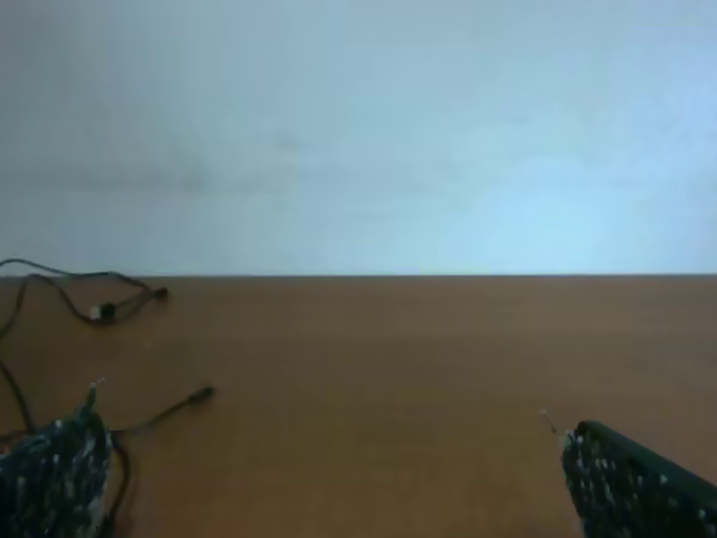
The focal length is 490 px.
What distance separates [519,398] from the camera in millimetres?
425

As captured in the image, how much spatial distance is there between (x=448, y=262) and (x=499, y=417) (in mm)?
277

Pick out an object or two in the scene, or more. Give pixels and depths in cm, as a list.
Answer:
- white wall (347, 135): 57.4 cm

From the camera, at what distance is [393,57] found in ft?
1.774

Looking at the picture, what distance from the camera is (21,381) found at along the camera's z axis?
431 mm

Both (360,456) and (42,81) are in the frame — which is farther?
(42,81)

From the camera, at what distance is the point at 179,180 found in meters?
0.588

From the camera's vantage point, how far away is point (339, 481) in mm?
340

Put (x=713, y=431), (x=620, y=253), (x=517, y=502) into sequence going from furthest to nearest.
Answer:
(x=620, y=253) > (x=713, y=431) > (x=517, y=502)

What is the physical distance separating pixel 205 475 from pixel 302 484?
0.230 ft

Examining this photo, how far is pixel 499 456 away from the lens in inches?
14.31

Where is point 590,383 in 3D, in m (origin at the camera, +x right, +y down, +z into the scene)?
(0.213, 0.105, 0.447)

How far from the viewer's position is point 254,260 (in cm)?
63.6

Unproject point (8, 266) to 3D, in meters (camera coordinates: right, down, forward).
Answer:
(-0.466, -0.003, 0.628)

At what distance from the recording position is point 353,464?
354 millimetres

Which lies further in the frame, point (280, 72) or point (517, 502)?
point (280, 72)

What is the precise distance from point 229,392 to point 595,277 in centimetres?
49.6

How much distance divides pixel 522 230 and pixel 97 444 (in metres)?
0.607
